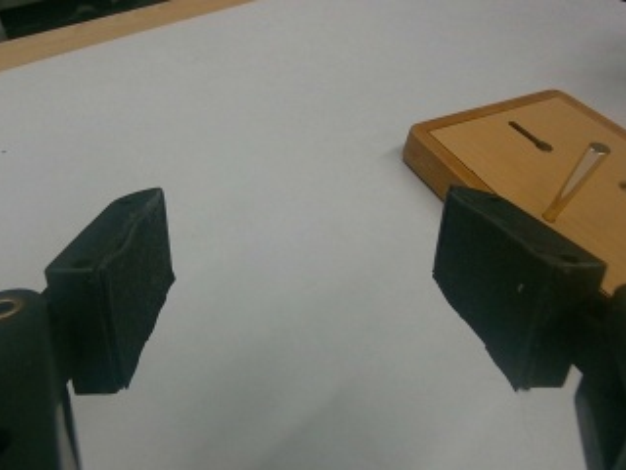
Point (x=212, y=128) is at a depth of 26.3 cm.
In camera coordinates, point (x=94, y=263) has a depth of 6.9 cm.
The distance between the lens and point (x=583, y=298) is 7.7 cm.
